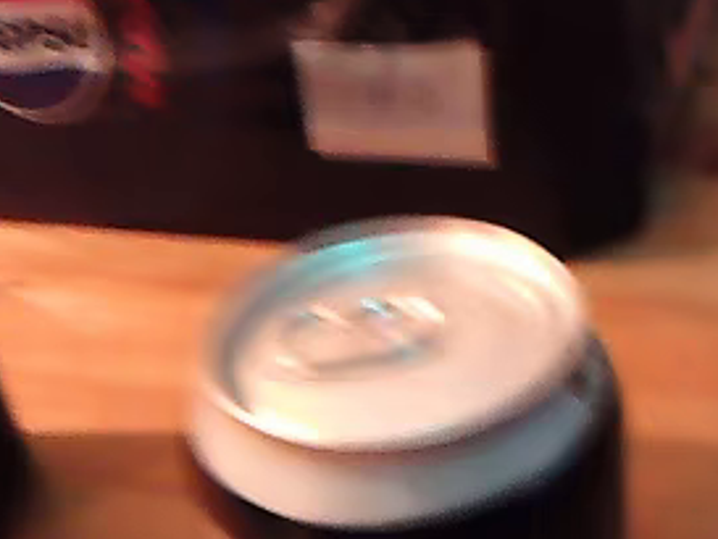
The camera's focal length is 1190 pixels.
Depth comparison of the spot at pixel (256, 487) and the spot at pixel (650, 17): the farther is the spot at pixel (650, 17).
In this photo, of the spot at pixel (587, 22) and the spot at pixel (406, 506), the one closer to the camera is the spot at pixel (406, 506).
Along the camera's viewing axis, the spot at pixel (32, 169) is 442 millimeters out.
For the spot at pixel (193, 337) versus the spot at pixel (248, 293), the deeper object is the spot at pixel (193, 337).
